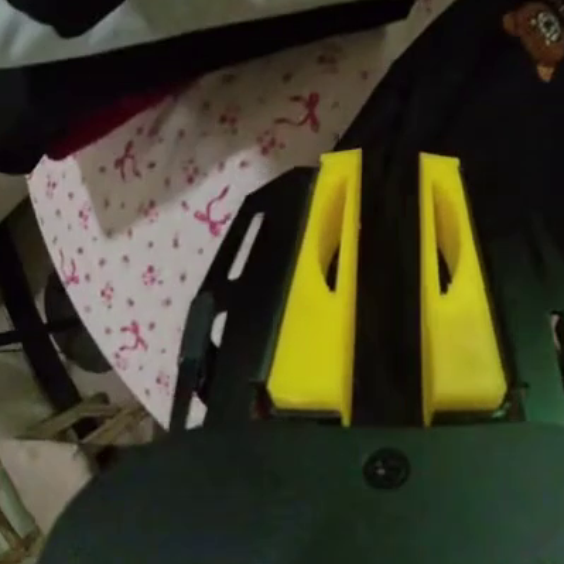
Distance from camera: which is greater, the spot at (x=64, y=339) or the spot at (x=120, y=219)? The spot at (x=64, y=339)
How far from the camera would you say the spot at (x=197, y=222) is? 29.5 cm
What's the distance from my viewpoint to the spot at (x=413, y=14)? 20.9 cm
